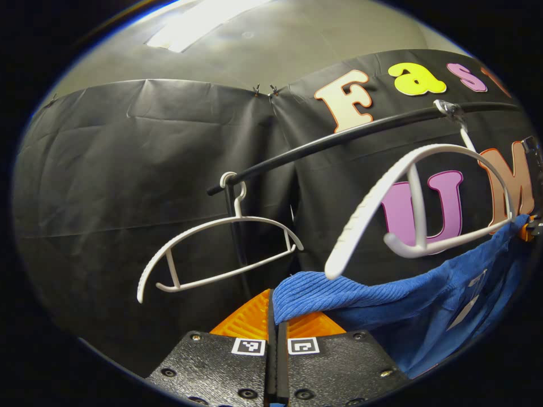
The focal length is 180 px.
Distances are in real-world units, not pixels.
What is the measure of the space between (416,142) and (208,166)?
22.60 inches

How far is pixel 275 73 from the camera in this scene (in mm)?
756

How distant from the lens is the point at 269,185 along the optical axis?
0.65 meters

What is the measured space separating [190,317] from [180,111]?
630 mm

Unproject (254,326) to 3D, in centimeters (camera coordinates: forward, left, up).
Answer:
(7.8, 1.0, -7.7)

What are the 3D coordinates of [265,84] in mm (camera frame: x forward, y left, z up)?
(786, 38, 739)

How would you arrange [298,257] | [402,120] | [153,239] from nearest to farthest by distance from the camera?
[402,120] → [153,239] → [298,257]

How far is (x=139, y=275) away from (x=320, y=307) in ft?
1.18

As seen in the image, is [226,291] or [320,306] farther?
[226,291]

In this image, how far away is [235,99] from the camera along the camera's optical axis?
60.0 cm

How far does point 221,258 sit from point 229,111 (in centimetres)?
55.4

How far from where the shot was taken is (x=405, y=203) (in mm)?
394

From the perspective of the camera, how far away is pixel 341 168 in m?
0.55

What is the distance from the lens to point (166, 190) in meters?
0.36

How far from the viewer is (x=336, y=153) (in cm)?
55.6

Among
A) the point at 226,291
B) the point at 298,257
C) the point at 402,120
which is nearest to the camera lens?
the point at 402,120

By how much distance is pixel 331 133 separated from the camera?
556mm

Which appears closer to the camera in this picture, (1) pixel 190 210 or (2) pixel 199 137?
(1) pixel 190 210

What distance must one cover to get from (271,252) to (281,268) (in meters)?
0.07

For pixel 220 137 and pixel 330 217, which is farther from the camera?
pixel 330 217

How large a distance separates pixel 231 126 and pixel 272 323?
614 millimetres

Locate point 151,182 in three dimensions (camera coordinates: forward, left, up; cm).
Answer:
(33.8, 26.9, 5.3)

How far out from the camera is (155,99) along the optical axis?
1.218 feet
